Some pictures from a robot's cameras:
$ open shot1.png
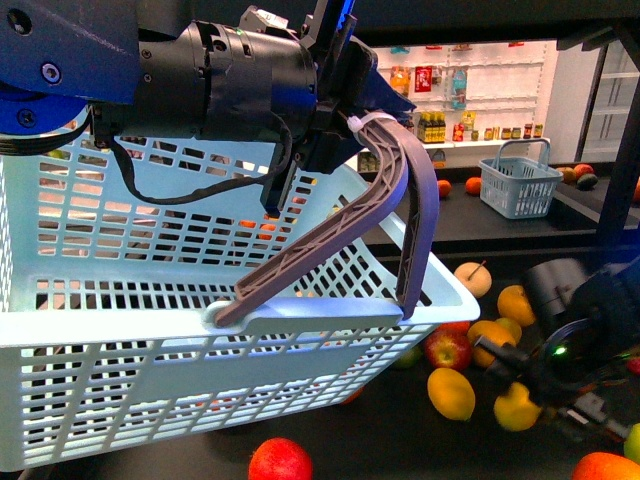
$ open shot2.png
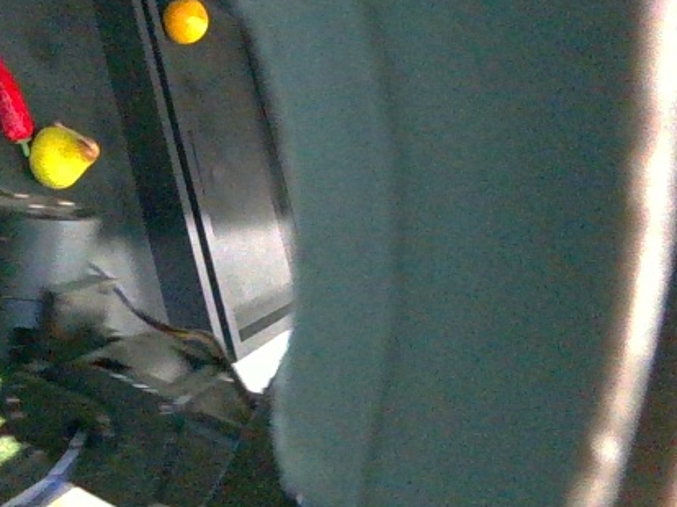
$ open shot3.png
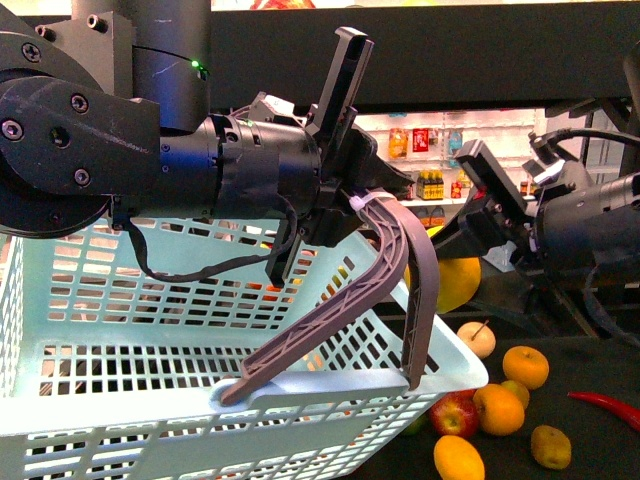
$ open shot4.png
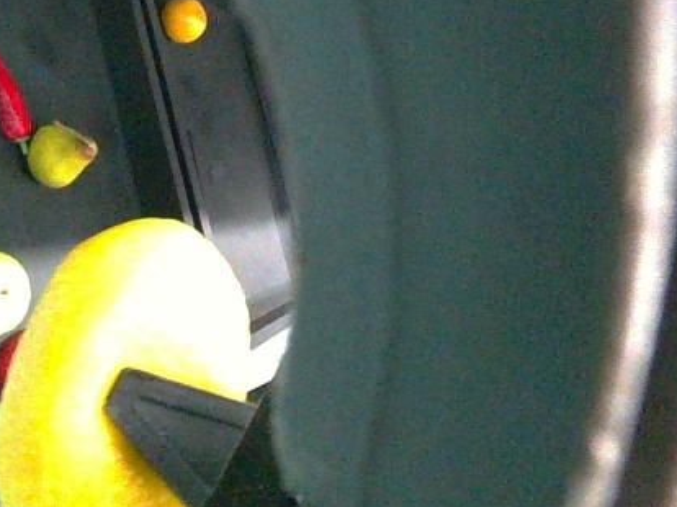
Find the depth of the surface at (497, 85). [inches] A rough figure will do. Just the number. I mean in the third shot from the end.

2

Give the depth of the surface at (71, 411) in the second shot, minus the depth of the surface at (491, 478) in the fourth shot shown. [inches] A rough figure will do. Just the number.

8

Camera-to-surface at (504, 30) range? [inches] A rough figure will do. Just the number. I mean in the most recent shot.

2

